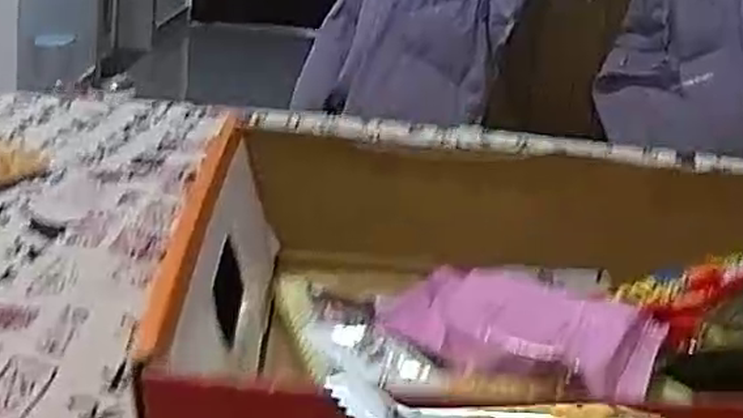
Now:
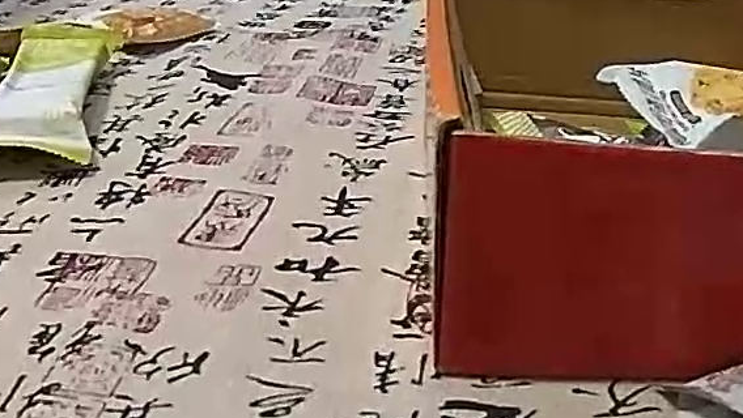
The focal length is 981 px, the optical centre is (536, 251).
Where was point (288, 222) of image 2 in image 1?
[66, 397]
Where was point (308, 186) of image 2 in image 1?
[93, 356]
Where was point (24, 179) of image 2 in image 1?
out of view
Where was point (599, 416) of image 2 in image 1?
out of view
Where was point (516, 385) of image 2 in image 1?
out of view
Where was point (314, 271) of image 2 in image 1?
out of view
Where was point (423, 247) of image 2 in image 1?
out of view
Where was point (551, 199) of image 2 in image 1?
out of view
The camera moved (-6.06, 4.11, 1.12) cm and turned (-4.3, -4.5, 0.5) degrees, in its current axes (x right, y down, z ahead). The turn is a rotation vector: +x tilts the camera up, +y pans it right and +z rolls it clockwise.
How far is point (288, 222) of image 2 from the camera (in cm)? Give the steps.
Match in image 1: (66, 397)
Lens distortion: too large to triangulate
Estimated depth ≈ 33.5 cm
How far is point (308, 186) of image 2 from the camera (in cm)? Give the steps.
Match in image 1: (93, 356)
Lens distortion: too large to triangulate
Estimated depth ≈ 36.4 cm
